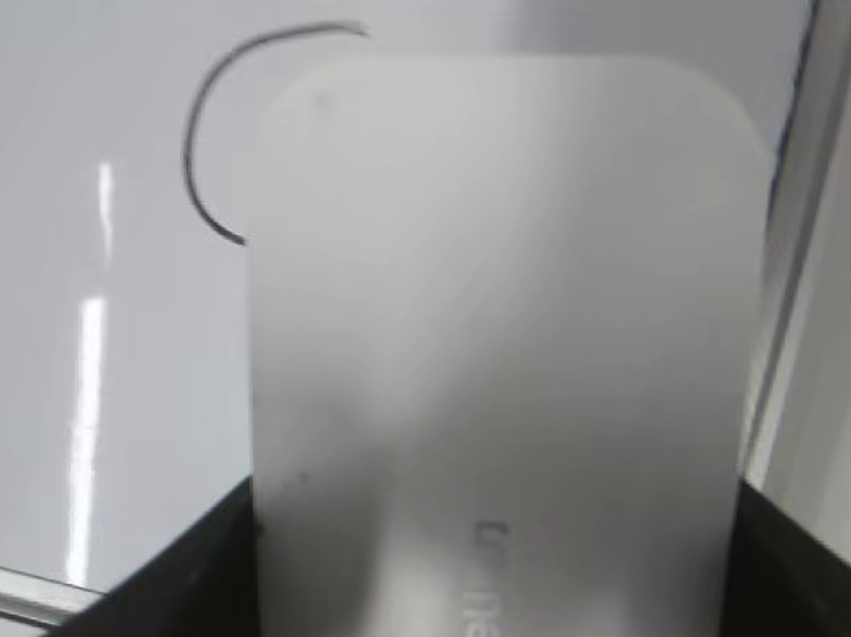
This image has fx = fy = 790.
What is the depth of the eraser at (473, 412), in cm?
9.5
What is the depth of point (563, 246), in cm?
9.1
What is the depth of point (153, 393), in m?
0.28
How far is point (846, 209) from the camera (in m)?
0.24
